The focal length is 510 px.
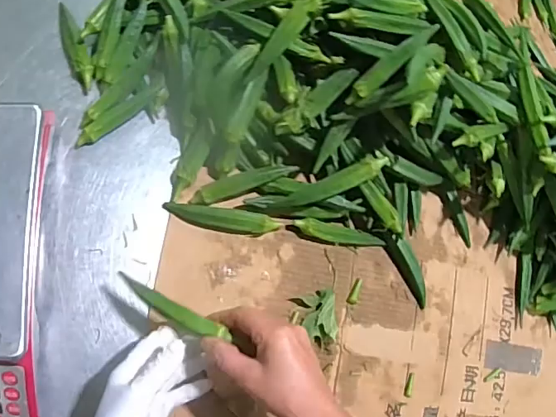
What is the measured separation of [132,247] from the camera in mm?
491

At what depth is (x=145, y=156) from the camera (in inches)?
20.44

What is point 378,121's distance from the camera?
0.536 metres

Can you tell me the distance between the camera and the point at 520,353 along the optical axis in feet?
1.914

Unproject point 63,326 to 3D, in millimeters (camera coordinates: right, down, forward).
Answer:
(-207, 115, 454)

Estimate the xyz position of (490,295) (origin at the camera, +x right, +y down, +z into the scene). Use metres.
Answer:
(0.267, 0.103, 0.586)

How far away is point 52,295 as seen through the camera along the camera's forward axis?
0.462m

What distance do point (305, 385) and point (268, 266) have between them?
16.7cm

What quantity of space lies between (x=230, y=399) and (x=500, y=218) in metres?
0.406

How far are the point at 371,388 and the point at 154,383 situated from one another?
0.829 ft

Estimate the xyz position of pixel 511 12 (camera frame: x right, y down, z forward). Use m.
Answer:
(0.389, -0.317, 0.725)

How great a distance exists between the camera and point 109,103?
1.666 feet

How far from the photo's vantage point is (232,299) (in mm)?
504

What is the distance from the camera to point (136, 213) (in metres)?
0.503

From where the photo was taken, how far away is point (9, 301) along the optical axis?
353 millimetres
